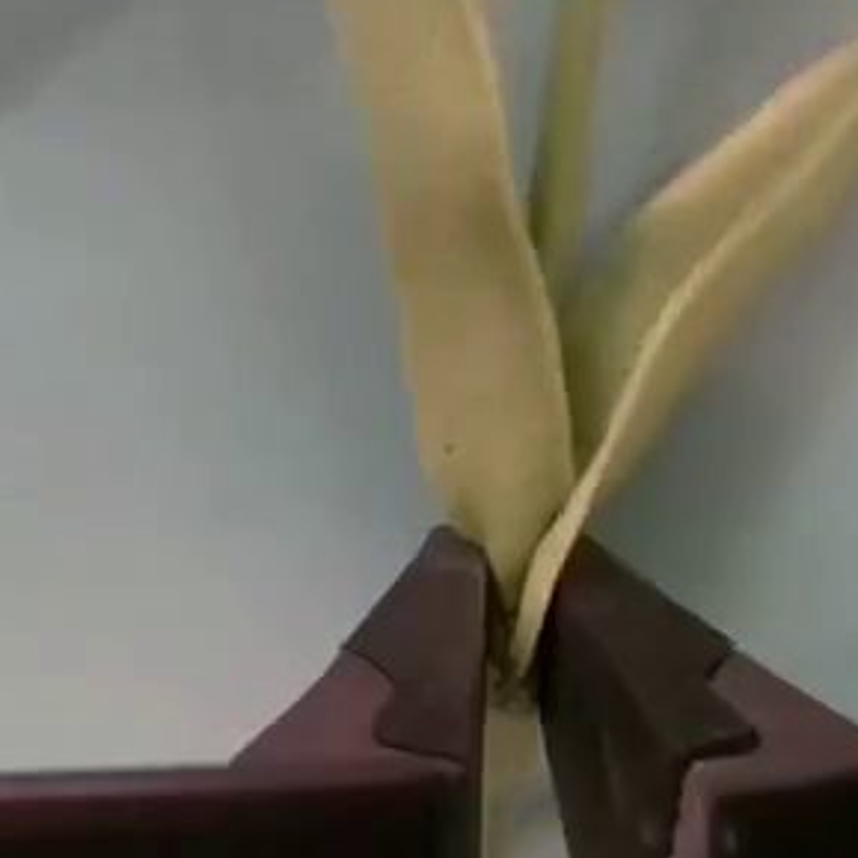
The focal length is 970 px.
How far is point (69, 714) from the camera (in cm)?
12.9
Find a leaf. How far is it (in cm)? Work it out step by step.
Pixel: (482, 357)
Opposite edges: (386, 242), (520, 215)
Size in pixels = sqrt((520 - 386)^2 + (242 - 215)^2) = 137 px
True size ≈ 1.6 cm
Distance from the camera = focal length * true size / size in pixels = 970 * 1.6 / 137 = 11.3 cm
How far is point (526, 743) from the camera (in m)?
0.114
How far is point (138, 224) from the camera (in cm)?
12.0
